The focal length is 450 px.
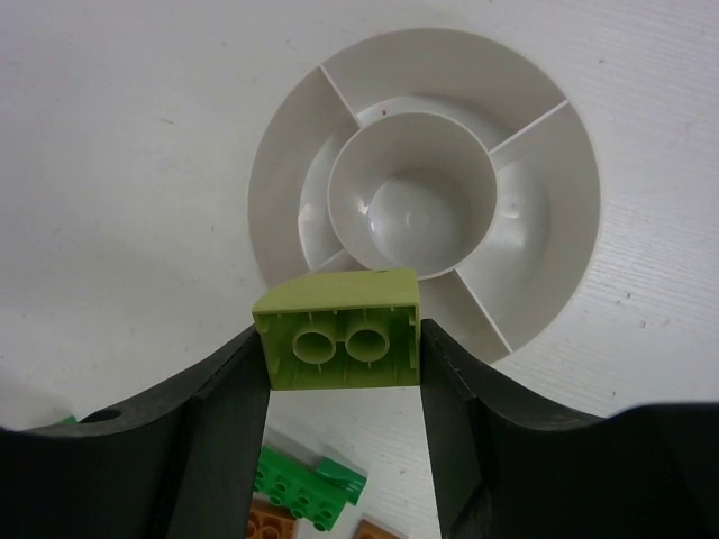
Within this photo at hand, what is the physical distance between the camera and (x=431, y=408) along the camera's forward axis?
0.123m

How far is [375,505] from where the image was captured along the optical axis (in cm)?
28.5

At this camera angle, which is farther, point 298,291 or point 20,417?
point 20,417

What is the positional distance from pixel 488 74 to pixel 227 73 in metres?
0.171

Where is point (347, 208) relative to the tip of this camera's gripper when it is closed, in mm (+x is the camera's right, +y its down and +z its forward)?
(-3, -57, 112)

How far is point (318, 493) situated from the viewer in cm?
27.0

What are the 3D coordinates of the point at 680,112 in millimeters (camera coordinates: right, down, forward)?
(183, -92, 253)

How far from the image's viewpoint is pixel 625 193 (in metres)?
0.258

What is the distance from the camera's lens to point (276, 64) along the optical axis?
0.951 feet

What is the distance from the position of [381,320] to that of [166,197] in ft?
0.760

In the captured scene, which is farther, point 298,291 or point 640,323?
point 640,323

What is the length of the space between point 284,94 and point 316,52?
0.111 ft

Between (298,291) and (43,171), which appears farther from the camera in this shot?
(43,171)

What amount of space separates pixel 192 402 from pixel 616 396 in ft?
0.853

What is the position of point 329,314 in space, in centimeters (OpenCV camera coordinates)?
(-1.0, 1.3, 13.7)

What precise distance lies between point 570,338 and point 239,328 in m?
0.209

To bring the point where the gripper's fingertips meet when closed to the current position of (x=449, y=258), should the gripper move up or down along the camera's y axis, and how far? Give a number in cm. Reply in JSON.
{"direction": "up", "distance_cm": 2.7}

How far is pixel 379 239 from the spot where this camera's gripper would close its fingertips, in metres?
0.131

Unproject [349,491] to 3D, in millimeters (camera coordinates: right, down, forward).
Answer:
(-7, 137, 278)

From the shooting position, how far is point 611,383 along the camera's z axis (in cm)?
26.1

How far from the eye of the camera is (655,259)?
0.840 ft

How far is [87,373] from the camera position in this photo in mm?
317

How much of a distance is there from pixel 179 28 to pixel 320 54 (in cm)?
10.3

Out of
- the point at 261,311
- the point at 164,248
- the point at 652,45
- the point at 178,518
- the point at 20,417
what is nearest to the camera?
the point at 178,518

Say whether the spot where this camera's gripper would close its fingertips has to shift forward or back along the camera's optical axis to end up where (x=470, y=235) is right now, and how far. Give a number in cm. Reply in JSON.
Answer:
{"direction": "forward", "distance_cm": 11.1}

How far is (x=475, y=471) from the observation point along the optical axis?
0.076 m

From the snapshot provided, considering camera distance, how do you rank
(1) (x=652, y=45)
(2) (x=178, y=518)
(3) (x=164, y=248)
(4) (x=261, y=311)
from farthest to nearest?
1. (3) (x=164, y=248)
2. (1) (x=652, y=45)
3. (4) (x=261, y=311)
4. (2) (x=178, y=518)
